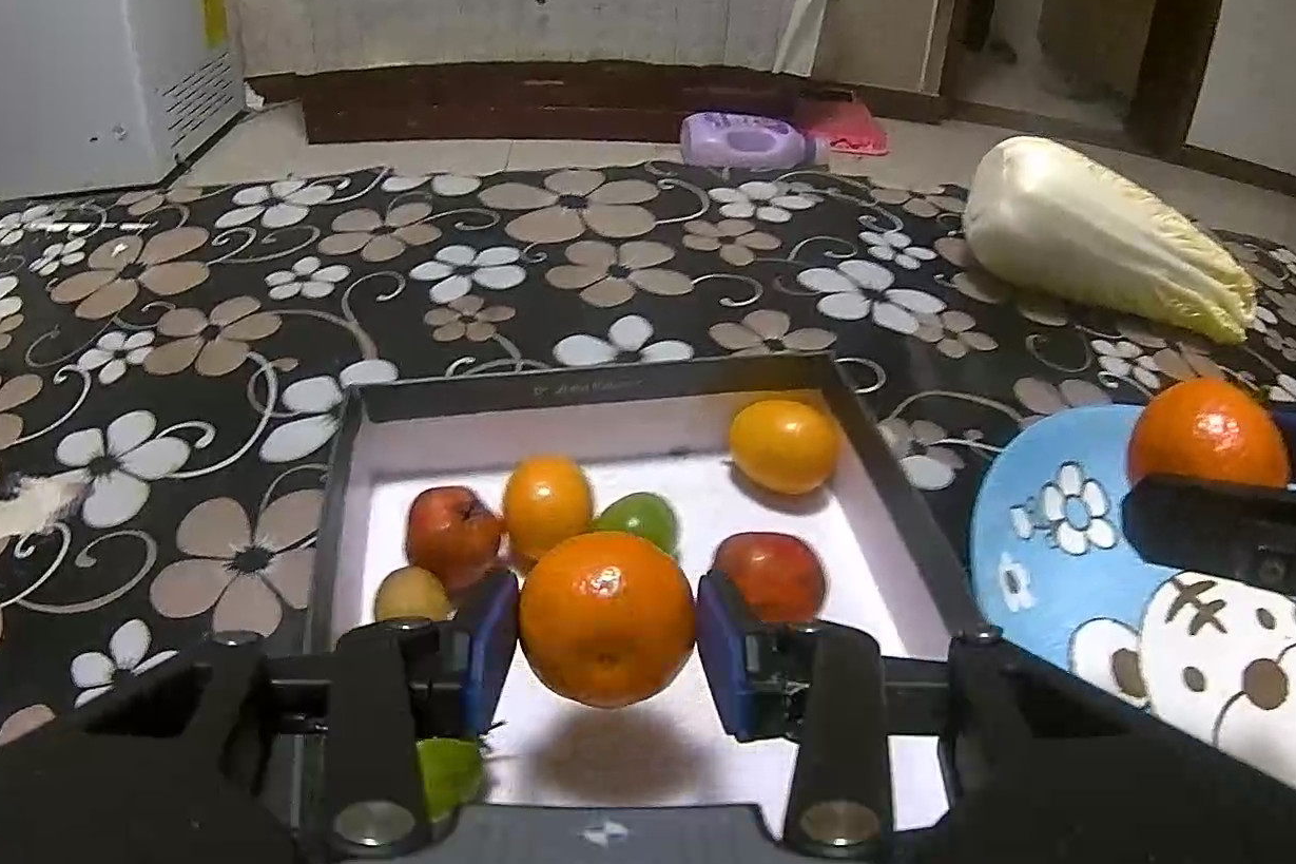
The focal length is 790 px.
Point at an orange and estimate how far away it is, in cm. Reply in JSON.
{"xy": [607, 607], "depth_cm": 14.3}
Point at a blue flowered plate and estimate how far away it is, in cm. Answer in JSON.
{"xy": [1222, 658], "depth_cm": 21.3}
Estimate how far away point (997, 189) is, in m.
0.387
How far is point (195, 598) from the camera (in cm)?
23.7
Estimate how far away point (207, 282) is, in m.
0.392
